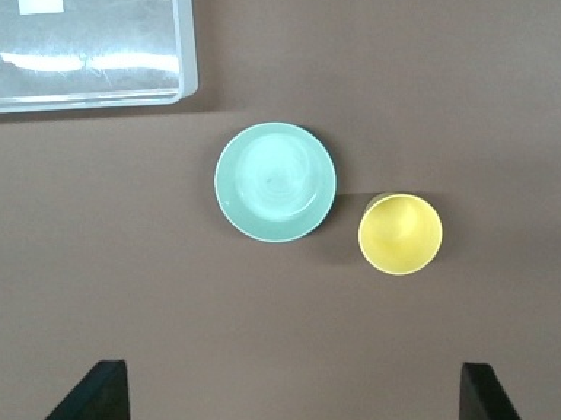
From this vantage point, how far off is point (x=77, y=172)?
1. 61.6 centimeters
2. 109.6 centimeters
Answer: 1.
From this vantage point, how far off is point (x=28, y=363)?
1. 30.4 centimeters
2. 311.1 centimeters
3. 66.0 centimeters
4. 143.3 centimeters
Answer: 3.
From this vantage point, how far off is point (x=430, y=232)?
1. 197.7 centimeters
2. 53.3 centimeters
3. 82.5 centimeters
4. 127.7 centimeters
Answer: 2.
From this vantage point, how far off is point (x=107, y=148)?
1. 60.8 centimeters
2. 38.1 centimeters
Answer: 1.
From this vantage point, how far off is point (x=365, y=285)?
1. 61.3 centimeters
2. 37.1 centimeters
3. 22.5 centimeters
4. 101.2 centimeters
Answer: 1.
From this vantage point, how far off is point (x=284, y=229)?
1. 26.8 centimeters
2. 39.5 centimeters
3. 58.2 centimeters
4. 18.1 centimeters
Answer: 3.
